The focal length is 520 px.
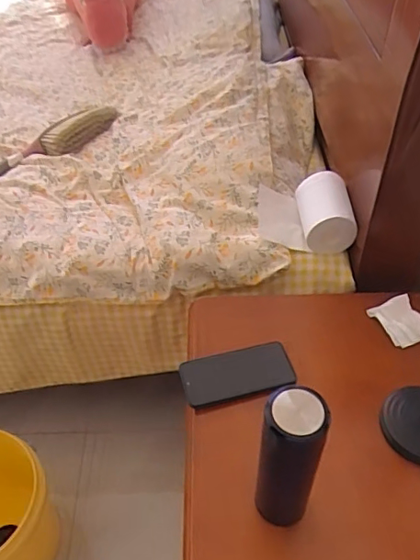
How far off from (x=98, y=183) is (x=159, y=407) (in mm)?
520

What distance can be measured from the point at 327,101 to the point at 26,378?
0.870 meters

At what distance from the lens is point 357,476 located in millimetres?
672

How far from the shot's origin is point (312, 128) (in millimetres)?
1142

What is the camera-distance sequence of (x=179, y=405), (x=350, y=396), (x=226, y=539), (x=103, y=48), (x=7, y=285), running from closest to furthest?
(x=226, y=539) < (x=350, y=396) < (x=7, y=285) < (x=179, y=405) < (x=103, y=48)

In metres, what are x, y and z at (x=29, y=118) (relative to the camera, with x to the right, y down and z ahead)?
(-0.427, -0.383, 1.236)

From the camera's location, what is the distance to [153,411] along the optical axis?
119.6 centimetres

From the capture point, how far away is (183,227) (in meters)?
0.912

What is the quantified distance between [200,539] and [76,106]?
984mm

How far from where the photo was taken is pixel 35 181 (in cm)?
106.5

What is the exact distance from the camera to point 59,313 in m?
0.946

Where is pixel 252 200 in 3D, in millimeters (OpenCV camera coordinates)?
(75, -142, 930)

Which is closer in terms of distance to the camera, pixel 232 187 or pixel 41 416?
pixel 232 187

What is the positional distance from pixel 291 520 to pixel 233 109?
0.785 m

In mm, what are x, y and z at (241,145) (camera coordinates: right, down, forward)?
(58, -252, 976)

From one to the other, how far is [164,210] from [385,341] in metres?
0.445

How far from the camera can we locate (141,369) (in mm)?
1064

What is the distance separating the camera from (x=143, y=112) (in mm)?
1194

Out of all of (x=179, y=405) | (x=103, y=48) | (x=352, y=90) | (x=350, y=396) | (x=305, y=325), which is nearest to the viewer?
(x=350, y=396)

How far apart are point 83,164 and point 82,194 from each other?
0.243 feet

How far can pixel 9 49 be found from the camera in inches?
58.31

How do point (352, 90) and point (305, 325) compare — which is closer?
point (305, 325)

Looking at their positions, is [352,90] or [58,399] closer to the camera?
[352,90]
